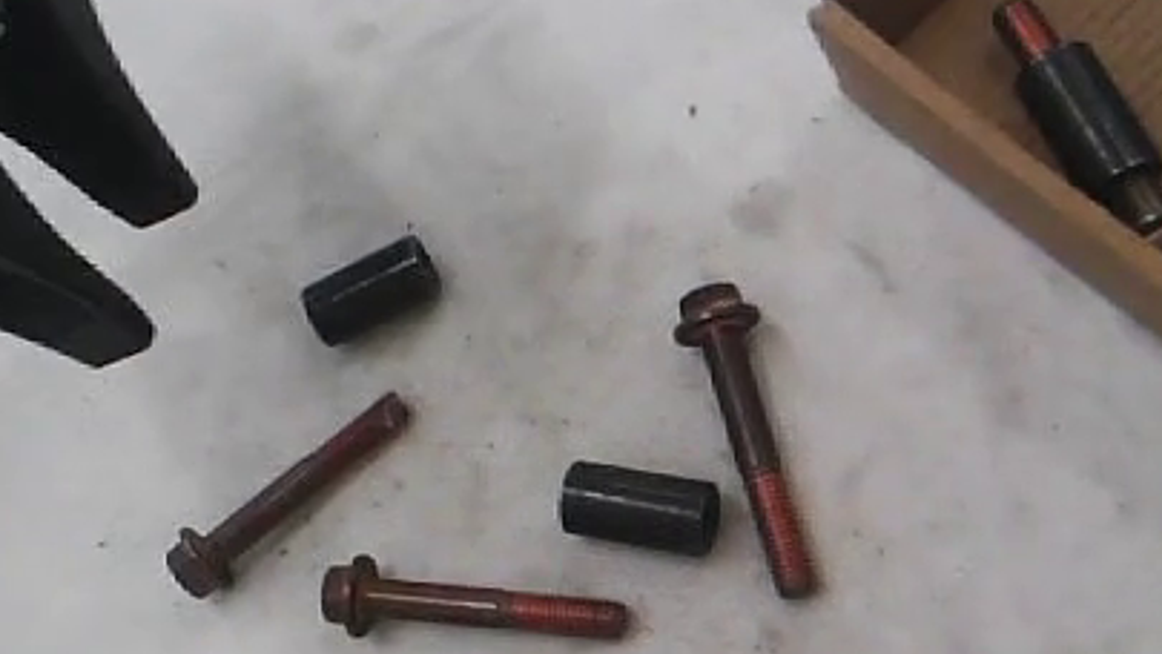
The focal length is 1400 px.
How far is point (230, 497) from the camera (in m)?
0.376
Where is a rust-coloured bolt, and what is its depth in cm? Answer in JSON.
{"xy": [715, 316], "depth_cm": 32.3}
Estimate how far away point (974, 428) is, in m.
0.310
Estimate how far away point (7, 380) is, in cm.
41.7
